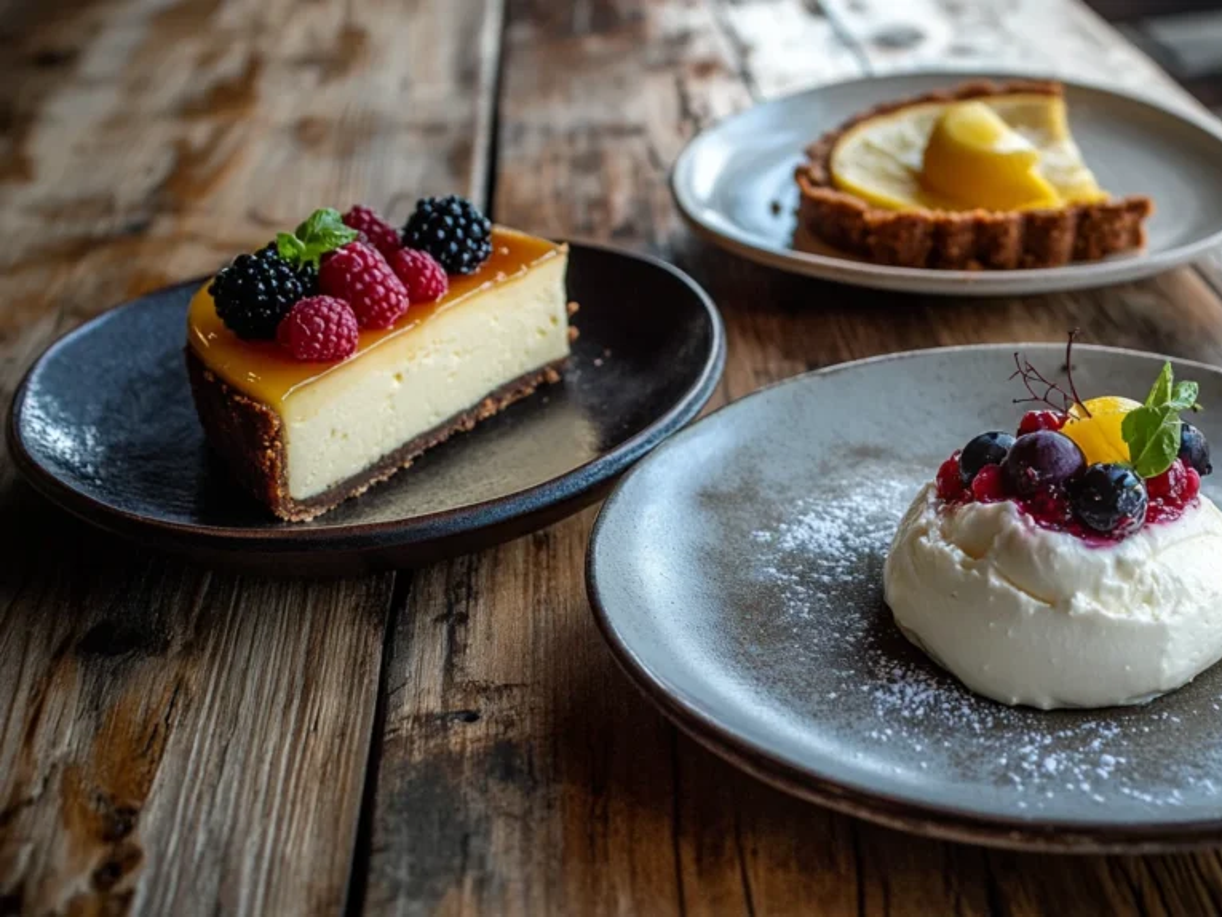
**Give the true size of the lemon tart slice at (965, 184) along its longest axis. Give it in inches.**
4.8 inches.

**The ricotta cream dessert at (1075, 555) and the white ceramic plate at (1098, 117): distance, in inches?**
14.3 inches.

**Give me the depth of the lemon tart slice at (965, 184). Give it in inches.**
27.3 inches.

